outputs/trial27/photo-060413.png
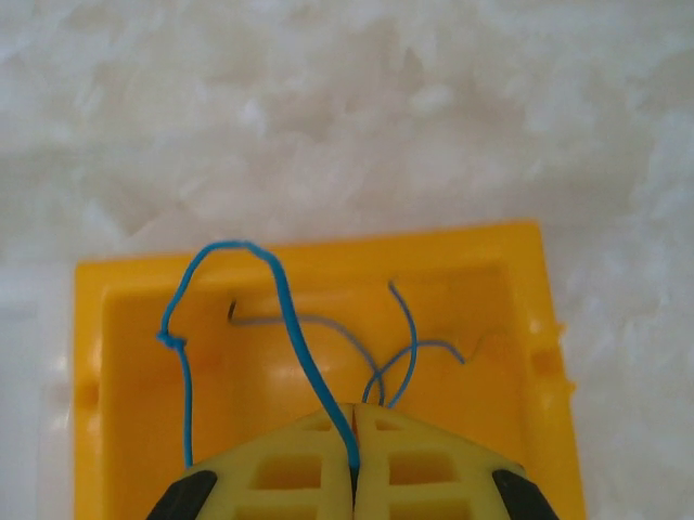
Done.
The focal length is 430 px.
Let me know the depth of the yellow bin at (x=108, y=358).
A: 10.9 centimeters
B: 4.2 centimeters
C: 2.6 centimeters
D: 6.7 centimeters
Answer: A
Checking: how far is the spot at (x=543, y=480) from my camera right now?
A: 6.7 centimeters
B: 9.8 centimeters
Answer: B
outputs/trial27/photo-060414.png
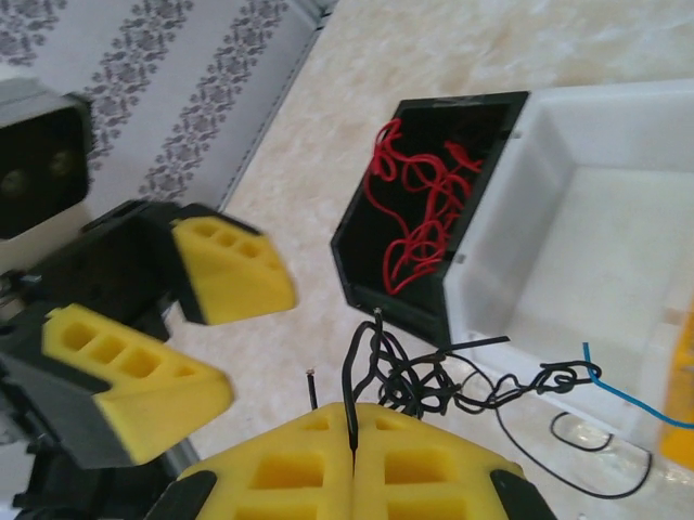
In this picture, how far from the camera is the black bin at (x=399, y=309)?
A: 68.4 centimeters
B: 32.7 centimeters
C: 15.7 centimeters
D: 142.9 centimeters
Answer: B
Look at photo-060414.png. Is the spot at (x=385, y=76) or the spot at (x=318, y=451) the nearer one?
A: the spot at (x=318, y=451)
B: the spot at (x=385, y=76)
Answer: A
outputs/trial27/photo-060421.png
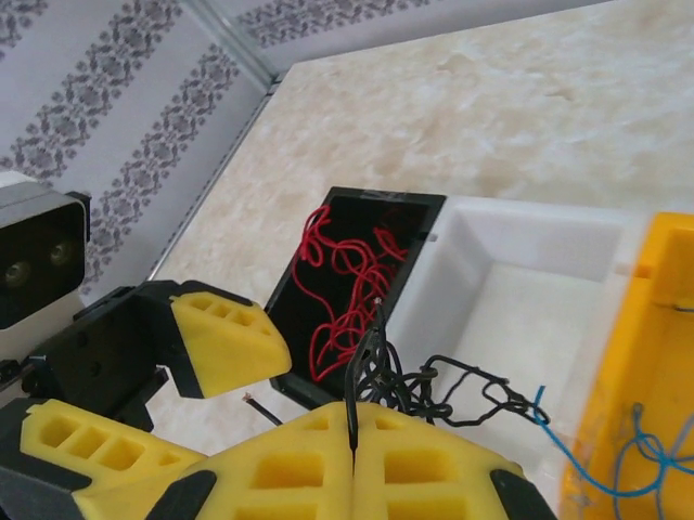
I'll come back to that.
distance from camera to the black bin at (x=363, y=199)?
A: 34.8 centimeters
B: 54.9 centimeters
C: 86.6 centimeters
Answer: A
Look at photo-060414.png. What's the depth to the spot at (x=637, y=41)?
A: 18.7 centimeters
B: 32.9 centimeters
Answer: B
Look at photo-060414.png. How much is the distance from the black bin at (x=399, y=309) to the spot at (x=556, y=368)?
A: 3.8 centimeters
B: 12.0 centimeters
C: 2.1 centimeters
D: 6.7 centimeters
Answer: B
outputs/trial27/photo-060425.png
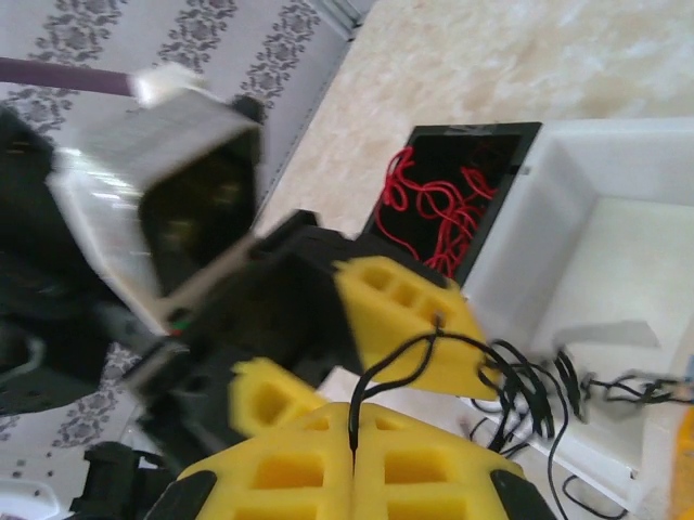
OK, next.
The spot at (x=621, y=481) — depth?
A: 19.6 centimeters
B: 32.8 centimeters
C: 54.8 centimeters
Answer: A
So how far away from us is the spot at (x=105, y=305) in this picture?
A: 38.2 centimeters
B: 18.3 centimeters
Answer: B
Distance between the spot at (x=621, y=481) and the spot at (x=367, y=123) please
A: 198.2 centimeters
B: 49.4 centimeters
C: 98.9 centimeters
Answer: B
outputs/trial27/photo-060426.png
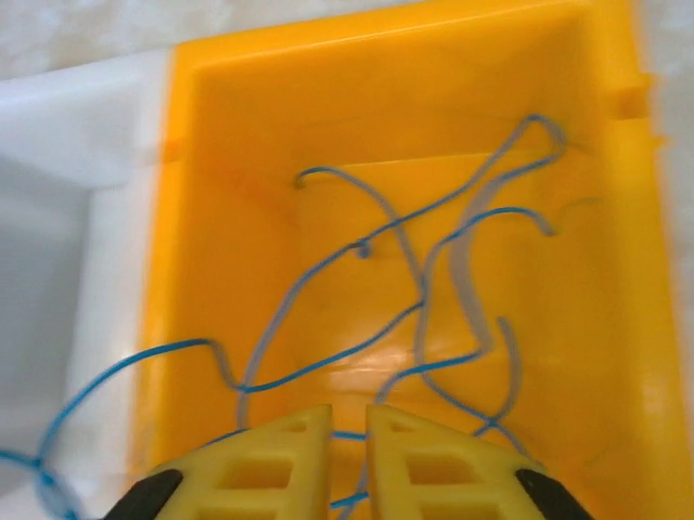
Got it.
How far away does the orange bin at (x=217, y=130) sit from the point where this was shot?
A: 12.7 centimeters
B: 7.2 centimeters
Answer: A
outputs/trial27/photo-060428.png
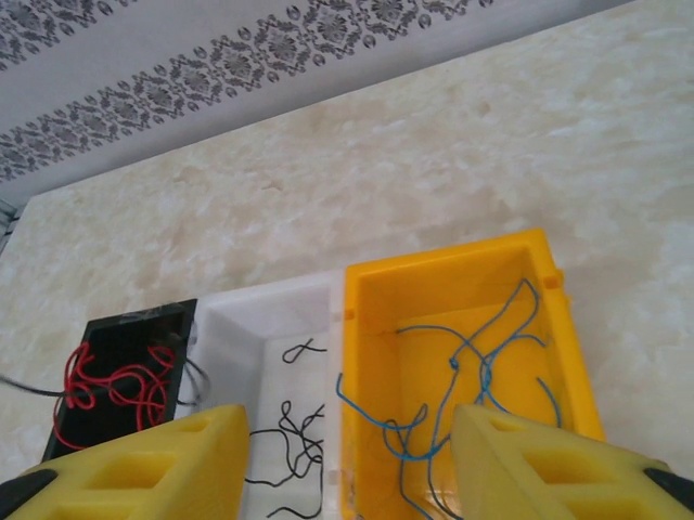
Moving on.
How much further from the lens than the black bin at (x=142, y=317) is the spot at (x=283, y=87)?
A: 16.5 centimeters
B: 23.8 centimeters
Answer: A
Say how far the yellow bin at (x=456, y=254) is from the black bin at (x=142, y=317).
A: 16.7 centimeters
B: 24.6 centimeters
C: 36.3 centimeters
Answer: B
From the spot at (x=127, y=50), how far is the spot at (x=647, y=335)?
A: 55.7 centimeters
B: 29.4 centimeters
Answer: A
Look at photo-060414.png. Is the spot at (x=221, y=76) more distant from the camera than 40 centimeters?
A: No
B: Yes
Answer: B
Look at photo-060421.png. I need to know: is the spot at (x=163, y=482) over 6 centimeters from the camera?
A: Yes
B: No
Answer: A
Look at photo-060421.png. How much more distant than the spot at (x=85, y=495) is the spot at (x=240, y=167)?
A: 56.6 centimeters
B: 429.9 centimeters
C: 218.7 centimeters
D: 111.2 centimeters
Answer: A
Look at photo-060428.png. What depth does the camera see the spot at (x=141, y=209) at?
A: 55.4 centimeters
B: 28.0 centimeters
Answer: A
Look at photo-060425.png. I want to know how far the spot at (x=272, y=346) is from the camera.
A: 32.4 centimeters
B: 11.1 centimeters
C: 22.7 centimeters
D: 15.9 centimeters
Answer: D
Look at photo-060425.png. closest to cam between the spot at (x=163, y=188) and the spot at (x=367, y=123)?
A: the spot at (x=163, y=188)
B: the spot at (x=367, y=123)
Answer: A
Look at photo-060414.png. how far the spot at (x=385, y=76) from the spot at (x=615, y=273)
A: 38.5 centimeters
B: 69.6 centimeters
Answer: A
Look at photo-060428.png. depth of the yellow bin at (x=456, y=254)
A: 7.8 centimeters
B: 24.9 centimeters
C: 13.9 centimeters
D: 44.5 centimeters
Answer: B
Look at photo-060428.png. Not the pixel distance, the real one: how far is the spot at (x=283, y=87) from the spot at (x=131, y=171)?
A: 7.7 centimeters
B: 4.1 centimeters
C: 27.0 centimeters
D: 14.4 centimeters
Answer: C
